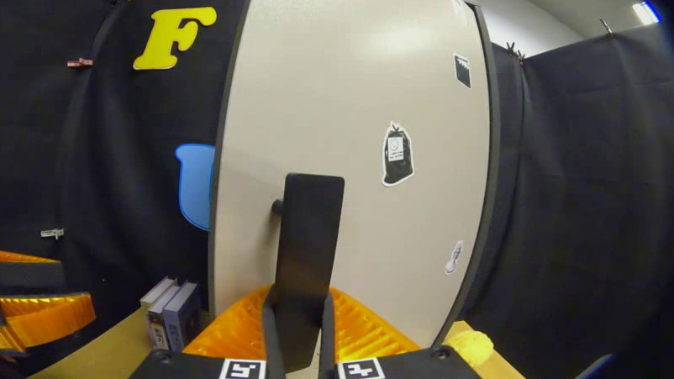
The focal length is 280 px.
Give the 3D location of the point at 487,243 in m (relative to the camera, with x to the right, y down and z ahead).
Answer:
(0.623, 0.258, 0.965)

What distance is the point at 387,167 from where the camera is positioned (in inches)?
7.75

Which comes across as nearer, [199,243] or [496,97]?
[496,97]

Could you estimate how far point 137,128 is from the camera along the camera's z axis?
0.68 m

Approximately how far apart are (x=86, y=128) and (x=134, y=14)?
561 millimetres

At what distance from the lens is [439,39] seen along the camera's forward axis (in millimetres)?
231

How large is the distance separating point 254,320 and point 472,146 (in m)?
0.29

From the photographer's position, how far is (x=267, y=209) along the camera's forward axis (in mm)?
144

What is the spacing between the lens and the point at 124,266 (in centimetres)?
68.9

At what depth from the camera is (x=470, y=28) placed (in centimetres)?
27.9

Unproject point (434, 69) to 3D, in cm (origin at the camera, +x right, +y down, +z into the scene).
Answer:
(9.8, -12.7, 22.4)

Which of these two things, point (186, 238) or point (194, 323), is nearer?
point (194, 323)

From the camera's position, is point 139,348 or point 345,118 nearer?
point 345,118

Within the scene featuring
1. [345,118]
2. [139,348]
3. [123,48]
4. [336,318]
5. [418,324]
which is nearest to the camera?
[336,318]

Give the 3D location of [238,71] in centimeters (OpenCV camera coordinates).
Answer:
(-5.4, -7.5, 13.1)

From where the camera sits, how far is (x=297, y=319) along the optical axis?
11.8 centimetres

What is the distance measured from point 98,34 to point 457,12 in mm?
1214

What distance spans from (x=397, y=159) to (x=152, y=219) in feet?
2.69

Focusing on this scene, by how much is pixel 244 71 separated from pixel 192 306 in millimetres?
560

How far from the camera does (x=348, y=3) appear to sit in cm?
16.4

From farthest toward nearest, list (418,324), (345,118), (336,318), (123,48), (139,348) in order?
(123,48) > (139,348) > (418,324) > (345,118) > (336,318)

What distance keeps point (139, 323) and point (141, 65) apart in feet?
3.06

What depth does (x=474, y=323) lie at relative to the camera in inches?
38.09
